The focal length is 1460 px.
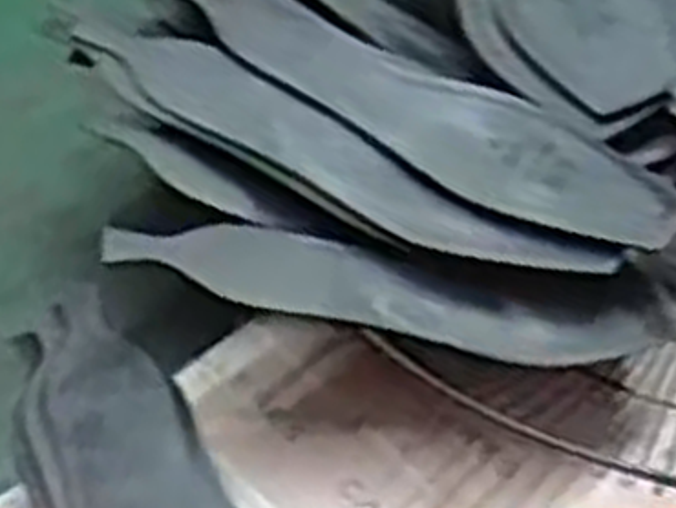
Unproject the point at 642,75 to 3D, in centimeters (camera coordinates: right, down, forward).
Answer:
(13.9, -8.2, 67.7)

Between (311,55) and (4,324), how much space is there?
180 millimetres

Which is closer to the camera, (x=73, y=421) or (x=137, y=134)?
(x=73, y=421)

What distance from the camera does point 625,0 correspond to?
0.712m

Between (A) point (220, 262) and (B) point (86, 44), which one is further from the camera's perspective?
(B) point (86, 44)

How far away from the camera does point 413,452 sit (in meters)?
0.597

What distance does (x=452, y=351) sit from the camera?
22.08 inches

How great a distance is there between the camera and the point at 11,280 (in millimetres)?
657

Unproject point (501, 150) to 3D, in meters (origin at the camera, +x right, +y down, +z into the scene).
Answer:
(0.068, -0.043, 0.612)

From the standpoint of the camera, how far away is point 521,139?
2.044 feet

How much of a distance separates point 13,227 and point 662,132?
11.88 inches

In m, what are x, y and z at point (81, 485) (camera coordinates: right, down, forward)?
(-0.089, 0.080, 0.508)

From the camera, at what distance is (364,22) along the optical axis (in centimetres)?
70.3

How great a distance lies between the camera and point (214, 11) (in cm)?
62.4

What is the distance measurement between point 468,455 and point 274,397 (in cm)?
8.1

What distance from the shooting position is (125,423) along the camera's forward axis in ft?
1.725

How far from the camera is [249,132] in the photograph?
588 mm

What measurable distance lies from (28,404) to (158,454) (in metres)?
0.057

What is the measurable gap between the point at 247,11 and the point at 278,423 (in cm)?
17.5

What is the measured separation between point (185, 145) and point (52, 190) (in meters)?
0.135
